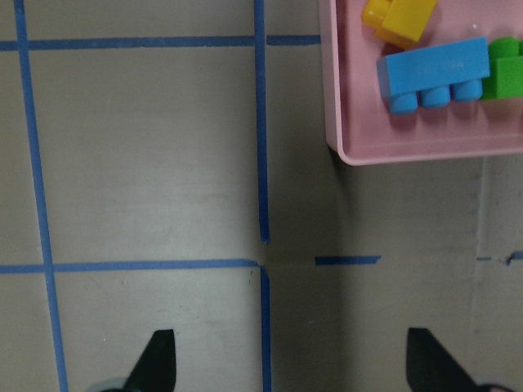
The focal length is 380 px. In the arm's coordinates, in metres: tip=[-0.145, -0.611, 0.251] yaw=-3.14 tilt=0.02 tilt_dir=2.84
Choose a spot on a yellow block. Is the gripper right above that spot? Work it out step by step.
Yellow block: at (400, 20)
Where the gripper would land: (272, 222)
Gap right in the picture ≈ 0.119 m
Gap up in the picture ≈ 0.195 m
Picture right, in the arm's axes = (cos(yaw), sin(yaw)) = (cos(-3.14), sin(-3.14)) = (-1.000, -0.002)
Picture up, in the arm's axes = (-sin(yaw), cos(yaw)) = (0.002, -1.000)
Move = gap right · picture right + gap up · picture up = 0.119 · (-1.000, -0.002) + 0.195 · (0.002, -1.000) = (-0.119, -0.195) m
Target = tip + move = (-0.145, -0.611) + (-0.119, -0.195) = (-0.264, -0.806) m
Distance to move = √((-0.119)² + (-0.195)²) = 0.228 m
Lined up (within 0.02 m)? 0.228 ≥ 0.02, so no
